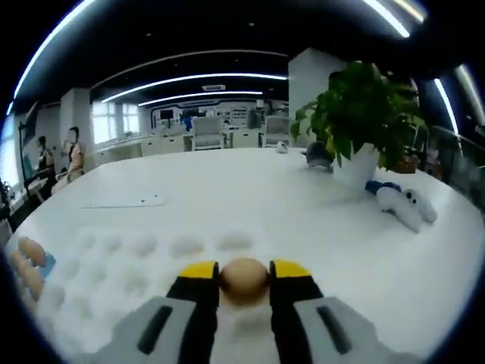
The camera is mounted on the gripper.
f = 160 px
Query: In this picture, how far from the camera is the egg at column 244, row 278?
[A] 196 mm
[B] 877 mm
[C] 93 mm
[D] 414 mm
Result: C
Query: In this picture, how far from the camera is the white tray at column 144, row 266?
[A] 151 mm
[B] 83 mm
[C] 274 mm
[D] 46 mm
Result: A
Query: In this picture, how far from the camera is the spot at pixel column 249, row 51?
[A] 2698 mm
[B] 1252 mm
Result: A
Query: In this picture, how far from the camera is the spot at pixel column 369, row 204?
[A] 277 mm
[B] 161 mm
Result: A
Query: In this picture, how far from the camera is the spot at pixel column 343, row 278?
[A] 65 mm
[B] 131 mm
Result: B
